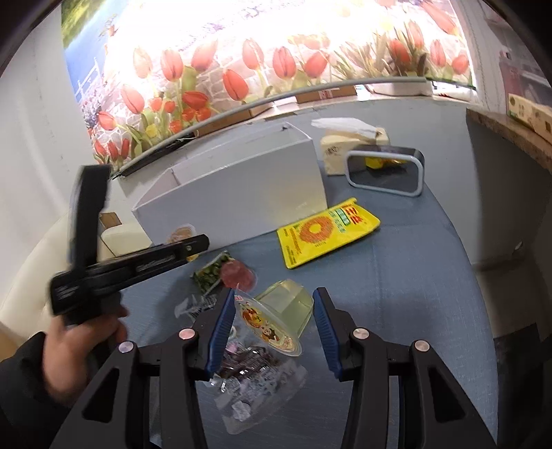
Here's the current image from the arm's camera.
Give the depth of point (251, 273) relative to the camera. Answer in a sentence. Measured from the camera, point (251, 273) is 0.256m away.
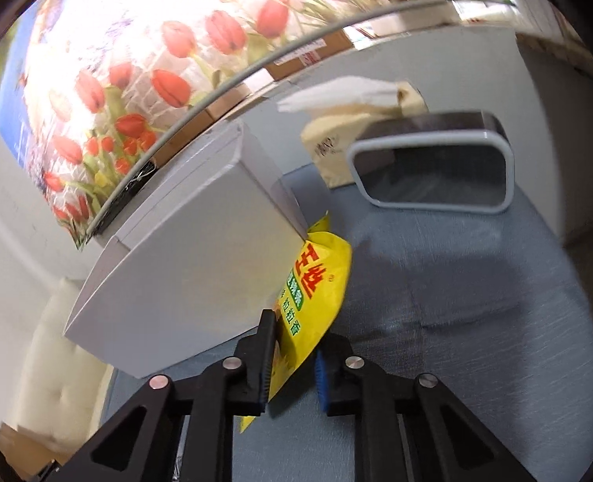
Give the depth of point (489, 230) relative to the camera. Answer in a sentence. Measured from the camera, point (489, 230) is 0.136m away.
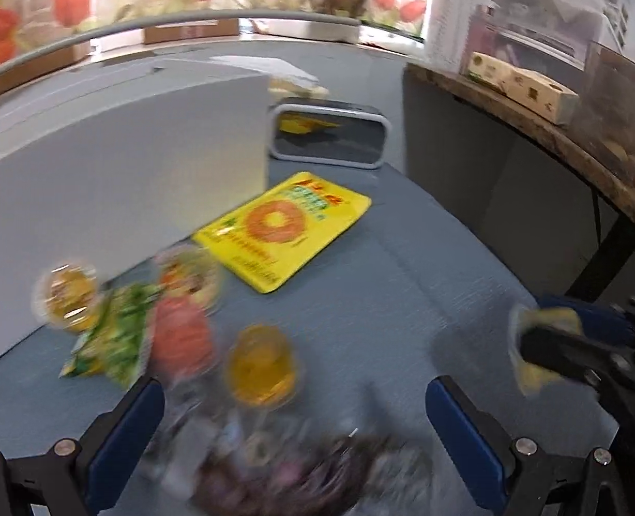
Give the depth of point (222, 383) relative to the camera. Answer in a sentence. Measured from the camera, point (222, 383) is 0.155m away.
